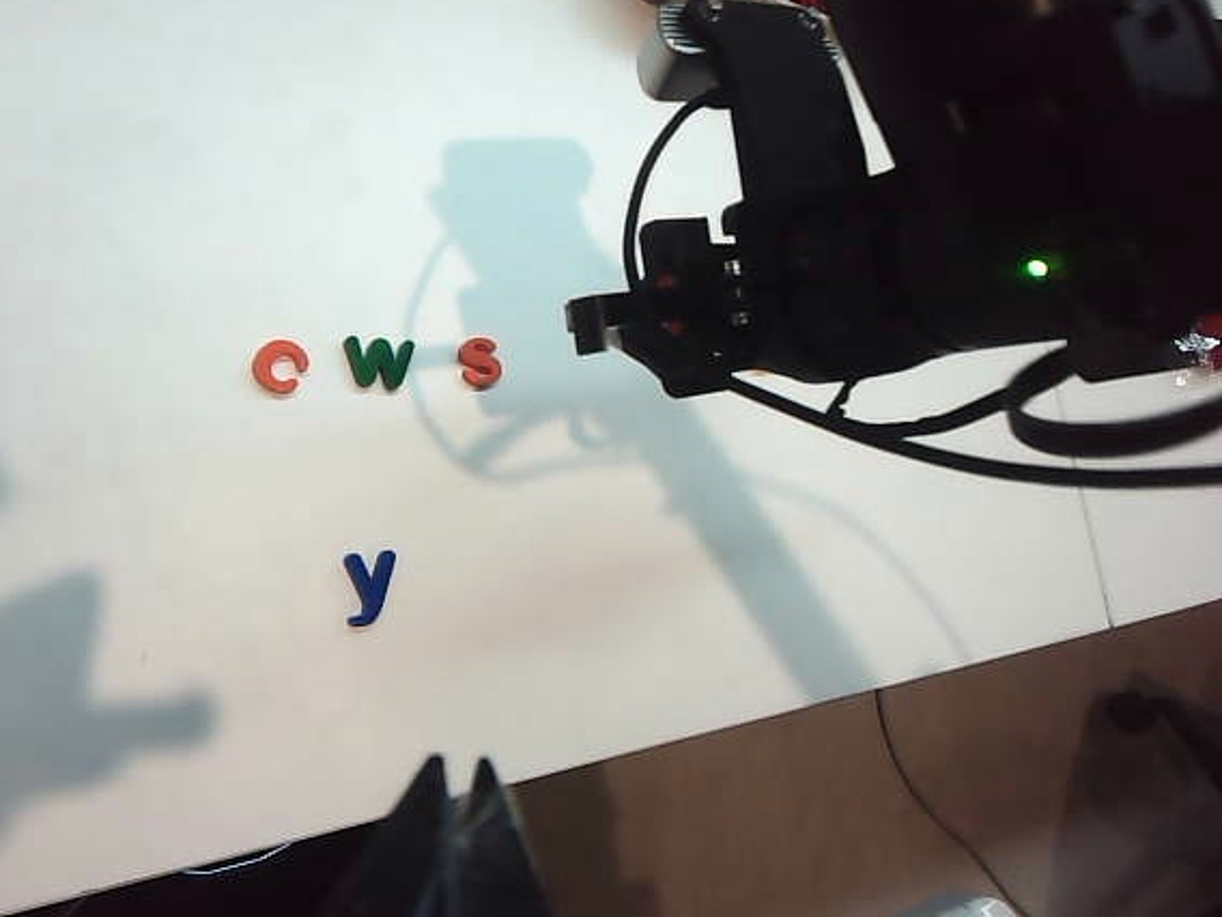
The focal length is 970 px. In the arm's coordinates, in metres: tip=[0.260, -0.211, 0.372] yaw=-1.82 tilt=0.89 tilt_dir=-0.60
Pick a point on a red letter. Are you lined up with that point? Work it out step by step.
Red letter: pixel (482, 369)
Spot straight below the gripper: (185, 728)
Gap right in the picture ≈ 0.116 m
Gap up in the picture ≈ 0.170 m
Picture right, in the arm's axes = (cos(yaw), sin(yaw)) = (cos(-1.82), sin(-1.82)) = (-0.247, -0.969)
Picture up, in the arm's axes = (-sin(yaw), cos(yaw)) = (0.969, -0.247)
Move = gap right × picture right + gap up × picture up = 0.116 × (-0.247, -0.969) + 0.170 × (0.969, -0.247) = (0.136, -0.154) m
New position = tip + move = (0.260, -0.211) + (0.136, -0.154) = (0.396, -0.365) m
Length of the move = √(0.136² + (-0.154)²) = 0.205 m
Lined up (within 0.02 m)? 0.205 ≥ 0.02, so no
